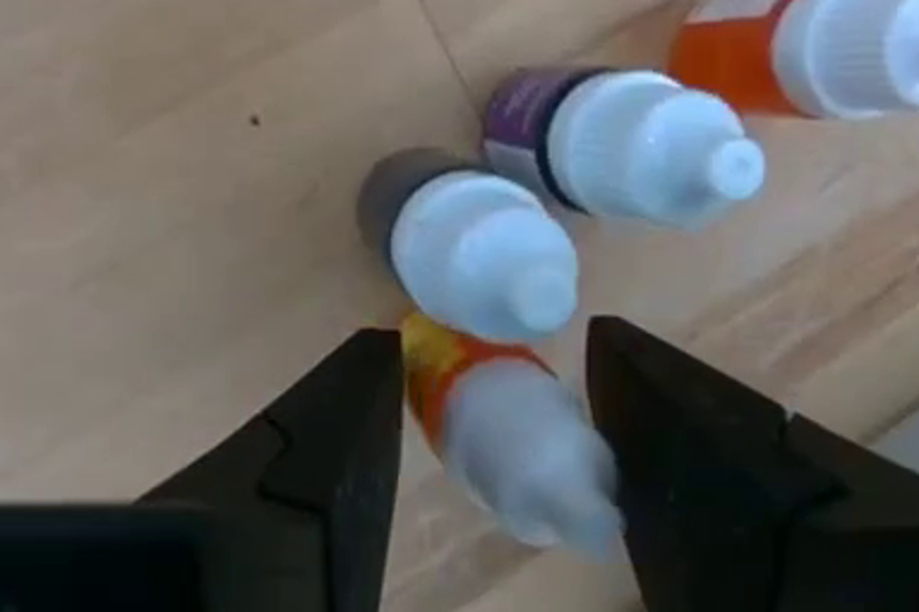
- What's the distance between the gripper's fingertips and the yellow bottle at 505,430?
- 1in
